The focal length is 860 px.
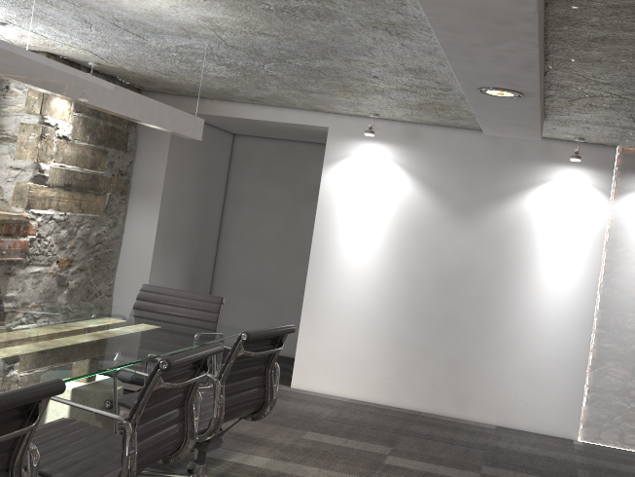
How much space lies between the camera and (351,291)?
21.7 ft

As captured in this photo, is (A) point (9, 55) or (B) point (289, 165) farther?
(B) point (289, 165)

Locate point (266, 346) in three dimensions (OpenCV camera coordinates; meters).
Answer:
(-0.21, 0.46, 3.74)

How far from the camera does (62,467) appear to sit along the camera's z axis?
2.75m

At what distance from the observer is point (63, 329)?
368 cm

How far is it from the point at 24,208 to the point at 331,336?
239 centimetres

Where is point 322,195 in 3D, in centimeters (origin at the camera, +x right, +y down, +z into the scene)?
(4, -34, 669)

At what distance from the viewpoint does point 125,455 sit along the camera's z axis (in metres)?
2.58

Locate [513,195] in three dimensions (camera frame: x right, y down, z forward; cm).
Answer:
(146, -32, 632)

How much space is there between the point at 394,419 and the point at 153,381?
373 cm

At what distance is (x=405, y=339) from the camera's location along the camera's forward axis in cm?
651

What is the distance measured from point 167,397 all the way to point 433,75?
2391mm

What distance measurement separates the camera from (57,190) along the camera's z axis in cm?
611

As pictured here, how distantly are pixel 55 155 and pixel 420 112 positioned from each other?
2.52 meters

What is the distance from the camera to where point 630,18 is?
288 centimetres

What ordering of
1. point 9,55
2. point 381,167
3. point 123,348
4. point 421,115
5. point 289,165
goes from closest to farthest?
1. point 9,55
2. point 123,348
3. point 421,115
4. point 381,167
5. point 289,165

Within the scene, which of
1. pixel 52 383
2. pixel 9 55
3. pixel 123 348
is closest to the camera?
pixel 52 383

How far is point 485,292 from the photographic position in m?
6.36

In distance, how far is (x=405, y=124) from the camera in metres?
6.54

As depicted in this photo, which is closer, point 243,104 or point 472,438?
point 472,438

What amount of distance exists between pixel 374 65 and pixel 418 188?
2.14 meters

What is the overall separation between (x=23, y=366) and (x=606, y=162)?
4.59 m

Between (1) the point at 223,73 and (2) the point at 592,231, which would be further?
(2) the point at 592,231
